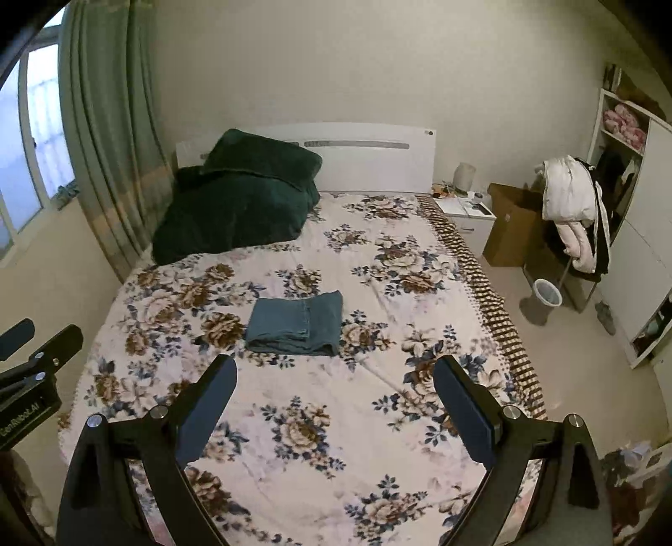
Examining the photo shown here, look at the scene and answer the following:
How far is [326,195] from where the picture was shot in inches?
67.10

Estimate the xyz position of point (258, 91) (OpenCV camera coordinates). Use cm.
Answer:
(-47.4, -123.0, 126.8)

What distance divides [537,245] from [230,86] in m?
2.65

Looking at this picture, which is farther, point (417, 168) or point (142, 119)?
point (417, 168)

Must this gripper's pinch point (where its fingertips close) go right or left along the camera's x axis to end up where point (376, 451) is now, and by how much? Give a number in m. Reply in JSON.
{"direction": "right", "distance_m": 0.121}

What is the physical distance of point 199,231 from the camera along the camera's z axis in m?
1.25

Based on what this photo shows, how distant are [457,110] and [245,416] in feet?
6.94

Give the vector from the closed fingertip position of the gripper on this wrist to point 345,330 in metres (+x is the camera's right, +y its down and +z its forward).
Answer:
(0.046, 0.130, 0.786)

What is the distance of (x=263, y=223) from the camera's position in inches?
50.27

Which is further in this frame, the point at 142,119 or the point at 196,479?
the point at 142,119

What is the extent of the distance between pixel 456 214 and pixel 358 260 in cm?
94.1

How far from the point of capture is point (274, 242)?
1.30m

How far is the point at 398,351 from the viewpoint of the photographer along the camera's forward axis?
846 mm

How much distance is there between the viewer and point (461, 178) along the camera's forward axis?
1.71 meters

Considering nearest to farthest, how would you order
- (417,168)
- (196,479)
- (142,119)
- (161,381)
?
1. (196,479)
2. (161,381)
3. (142,119)
4. (417,168)

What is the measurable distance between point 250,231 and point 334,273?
506mm

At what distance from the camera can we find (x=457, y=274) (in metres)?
1.13

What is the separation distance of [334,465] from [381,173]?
5.610ft

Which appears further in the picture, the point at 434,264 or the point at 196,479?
the point at 434,264

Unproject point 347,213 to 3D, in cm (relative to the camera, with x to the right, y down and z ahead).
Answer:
(8.8, -42.5, 152.1)

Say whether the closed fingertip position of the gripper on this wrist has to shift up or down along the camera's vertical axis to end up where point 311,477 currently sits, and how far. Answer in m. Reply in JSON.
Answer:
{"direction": "down", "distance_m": 0.489}

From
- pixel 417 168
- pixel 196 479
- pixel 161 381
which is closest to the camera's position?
pixel 196 479

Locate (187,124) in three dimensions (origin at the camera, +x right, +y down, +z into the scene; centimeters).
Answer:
(-101.5, -111.3, 133.8)

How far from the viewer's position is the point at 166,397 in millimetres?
689

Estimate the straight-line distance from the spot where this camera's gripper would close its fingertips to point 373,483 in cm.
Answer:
66.1

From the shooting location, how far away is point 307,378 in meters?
0.78

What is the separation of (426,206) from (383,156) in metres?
0.46
